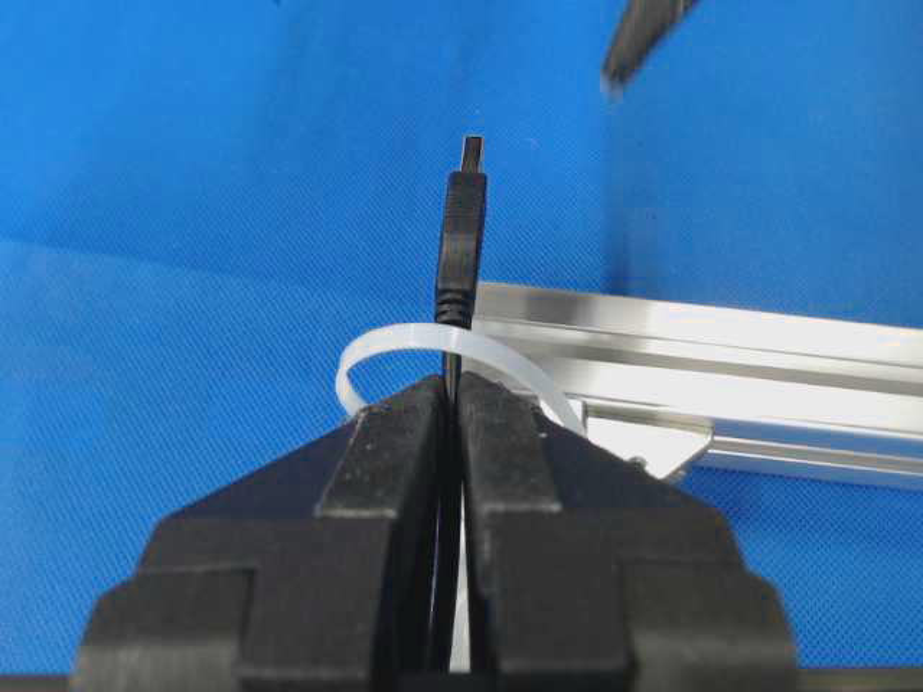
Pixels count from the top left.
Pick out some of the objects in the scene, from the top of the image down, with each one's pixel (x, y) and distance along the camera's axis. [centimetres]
- white plastic ring: [491, 352]; 14.9 cm
- silver metal rail: [763, 392]; 20.8 cm

